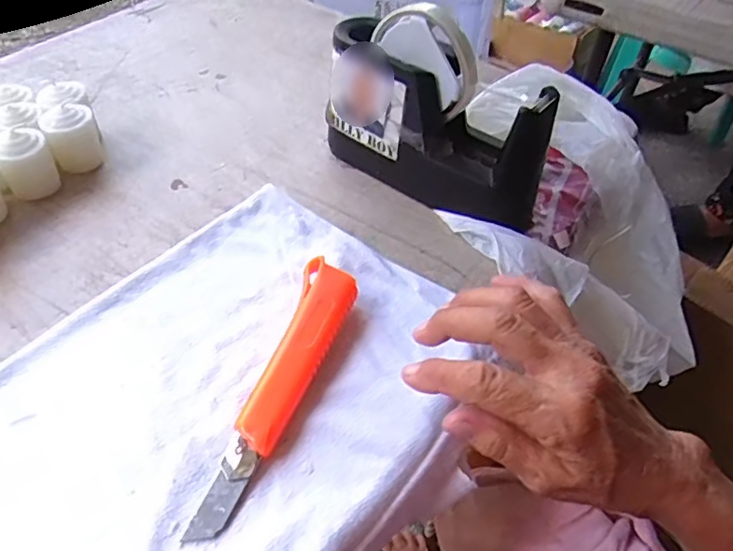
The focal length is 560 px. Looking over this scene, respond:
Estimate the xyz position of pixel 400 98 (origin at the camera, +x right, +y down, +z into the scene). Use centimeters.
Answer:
(2.5, -13.0, 41.1)

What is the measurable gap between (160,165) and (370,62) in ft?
0.66

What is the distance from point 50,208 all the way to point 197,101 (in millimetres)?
187

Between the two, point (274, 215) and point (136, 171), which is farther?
point (136, 171)

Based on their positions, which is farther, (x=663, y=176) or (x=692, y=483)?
(x=663, y=176)

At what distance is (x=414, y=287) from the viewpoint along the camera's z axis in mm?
390

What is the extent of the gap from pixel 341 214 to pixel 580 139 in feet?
0.73

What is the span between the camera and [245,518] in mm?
281

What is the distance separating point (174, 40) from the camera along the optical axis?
64.0 cm

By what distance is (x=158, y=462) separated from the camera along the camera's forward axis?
0.29 metres

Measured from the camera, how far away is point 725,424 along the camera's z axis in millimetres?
700

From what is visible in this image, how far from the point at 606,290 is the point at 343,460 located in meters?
0.25

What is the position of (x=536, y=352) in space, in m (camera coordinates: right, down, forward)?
(0.081, 0.037, 0.267)

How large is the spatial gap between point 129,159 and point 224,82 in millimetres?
153

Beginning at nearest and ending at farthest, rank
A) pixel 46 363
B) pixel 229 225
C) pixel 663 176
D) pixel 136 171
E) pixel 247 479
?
1. pixel 247 479
2. pixel 46 363
3. pixel 229 225
4. pixel 136 171
5. pixel 663 176

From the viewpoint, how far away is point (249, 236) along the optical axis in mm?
414

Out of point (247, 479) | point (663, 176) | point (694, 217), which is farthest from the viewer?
point (663, 176)

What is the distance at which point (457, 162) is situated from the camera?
418 mm

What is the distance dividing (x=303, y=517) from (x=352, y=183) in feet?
0.90

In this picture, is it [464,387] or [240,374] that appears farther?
[240,374]

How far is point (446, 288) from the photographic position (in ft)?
1.29

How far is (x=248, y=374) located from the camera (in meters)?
0.33

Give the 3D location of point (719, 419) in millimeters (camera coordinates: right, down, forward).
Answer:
(441, 180, 704)
